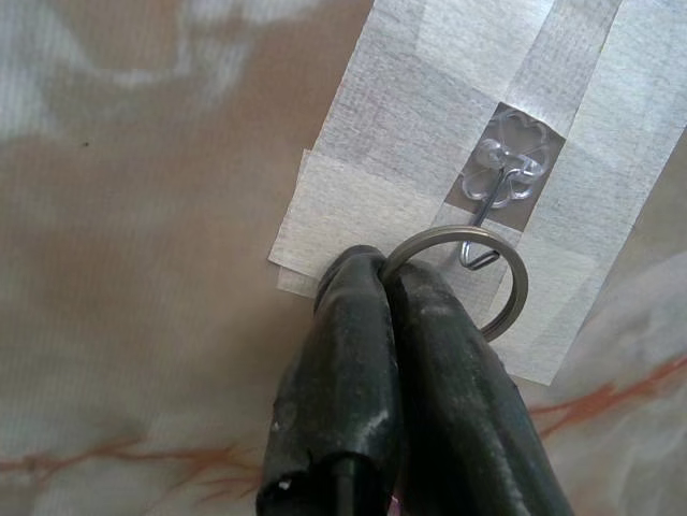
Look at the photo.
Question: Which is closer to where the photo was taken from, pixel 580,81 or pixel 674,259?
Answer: pixel 580,81

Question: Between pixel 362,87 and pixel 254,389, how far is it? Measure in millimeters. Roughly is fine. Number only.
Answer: 85

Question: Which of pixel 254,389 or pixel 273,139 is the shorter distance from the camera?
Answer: pixel 273,139

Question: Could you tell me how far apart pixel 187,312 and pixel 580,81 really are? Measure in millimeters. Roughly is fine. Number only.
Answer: 114

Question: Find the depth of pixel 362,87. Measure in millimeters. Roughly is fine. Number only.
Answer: 98

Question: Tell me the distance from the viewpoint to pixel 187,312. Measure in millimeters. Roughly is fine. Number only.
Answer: 109

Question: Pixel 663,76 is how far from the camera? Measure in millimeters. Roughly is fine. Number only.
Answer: 111

